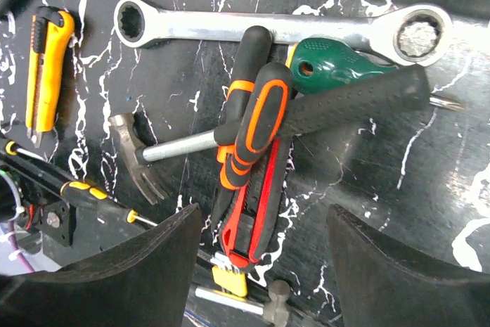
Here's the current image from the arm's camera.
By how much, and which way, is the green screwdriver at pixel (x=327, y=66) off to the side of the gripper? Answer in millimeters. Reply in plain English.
In the left-right direction, the green screwdriver at pixel (x=327, y=66) is displaced from the claw by 35 millimeters right.

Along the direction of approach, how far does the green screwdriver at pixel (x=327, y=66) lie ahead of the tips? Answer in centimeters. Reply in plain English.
In the gripper's forward direction, the gap from the tips to the green screwdriver at pixel (x=327, y=66) measures 6.4 centimeters.

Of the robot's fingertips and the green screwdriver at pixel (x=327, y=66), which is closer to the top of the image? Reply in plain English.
The green screwdriver at pixel (x=327, y=66) is nearer the top of the image than the robot's fingertips.

